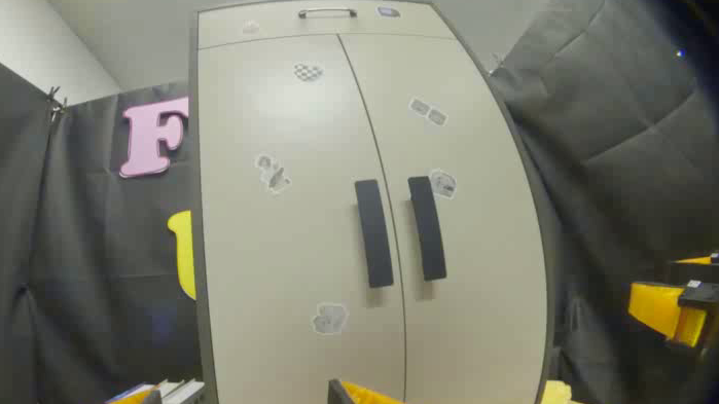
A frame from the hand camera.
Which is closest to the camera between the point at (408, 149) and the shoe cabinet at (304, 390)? shoe cabinet at (304, 390)
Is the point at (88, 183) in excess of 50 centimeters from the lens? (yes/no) Yes.
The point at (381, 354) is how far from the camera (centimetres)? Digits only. 39.8
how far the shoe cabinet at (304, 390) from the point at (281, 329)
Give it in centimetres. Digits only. 10.4
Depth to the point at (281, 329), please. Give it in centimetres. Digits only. 38.7
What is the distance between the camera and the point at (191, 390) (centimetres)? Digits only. 46.9
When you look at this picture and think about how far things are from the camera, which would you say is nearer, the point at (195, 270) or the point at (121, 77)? point at (195, 270)
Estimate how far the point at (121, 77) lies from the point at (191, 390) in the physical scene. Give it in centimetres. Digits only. 289.8
